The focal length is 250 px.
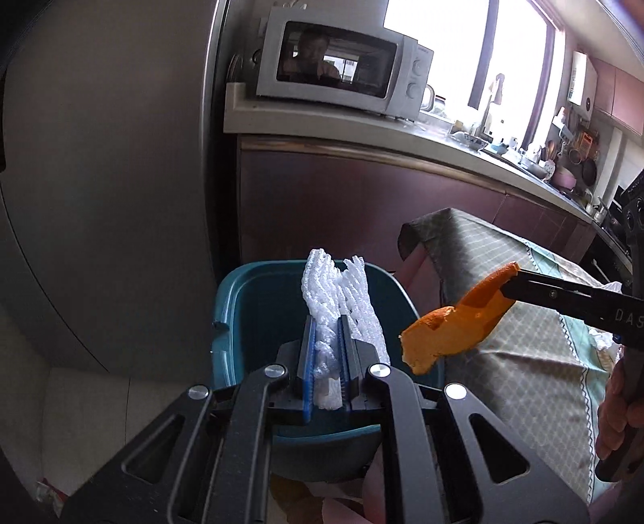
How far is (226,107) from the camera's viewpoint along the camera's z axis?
318 mm

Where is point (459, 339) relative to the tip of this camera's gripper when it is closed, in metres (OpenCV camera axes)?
(0.085, 0.015, 0.003)

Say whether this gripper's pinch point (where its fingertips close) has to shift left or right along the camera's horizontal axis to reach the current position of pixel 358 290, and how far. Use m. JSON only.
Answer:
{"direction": "right", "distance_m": 0.020}

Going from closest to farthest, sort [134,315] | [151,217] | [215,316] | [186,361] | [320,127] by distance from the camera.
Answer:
[215,316] → [151,217] → [320,127] → [134,315] → [186,361]

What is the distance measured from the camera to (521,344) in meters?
0.172

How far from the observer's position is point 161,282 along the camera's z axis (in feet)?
1.312

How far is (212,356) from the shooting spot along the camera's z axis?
0.173 metres

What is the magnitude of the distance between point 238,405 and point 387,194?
0.503 m

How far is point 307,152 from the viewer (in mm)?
412

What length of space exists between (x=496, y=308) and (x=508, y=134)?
5.088 ft

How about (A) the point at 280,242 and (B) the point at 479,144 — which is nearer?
(A) the point at 280,242

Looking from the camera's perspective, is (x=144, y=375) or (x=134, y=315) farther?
(x=144, y=375)

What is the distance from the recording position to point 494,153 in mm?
1063

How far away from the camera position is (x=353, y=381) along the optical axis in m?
0.078

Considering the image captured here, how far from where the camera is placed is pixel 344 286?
15.0 cm

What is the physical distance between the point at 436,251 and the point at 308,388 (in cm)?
33.4

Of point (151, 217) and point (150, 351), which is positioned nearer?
point (151, 217)

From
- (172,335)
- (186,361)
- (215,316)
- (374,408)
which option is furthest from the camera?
(186,361)

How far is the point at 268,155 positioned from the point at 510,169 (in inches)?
27.69

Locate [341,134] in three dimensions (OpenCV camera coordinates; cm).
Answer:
(3.0, -22.3, 40.0)

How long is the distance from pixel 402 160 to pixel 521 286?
405mm

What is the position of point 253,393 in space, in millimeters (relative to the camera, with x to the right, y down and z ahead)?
(-23, 43, 70)

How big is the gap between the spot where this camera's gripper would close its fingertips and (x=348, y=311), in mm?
18

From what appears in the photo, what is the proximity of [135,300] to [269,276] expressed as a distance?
0.368 m

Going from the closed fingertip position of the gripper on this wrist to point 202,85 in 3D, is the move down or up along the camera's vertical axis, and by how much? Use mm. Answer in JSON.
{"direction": "up", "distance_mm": 256}

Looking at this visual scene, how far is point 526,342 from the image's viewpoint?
0.571ft

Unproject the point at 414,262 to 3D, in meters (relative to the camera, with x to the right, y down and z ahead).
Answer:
(0.162, 0.002, 0.430)
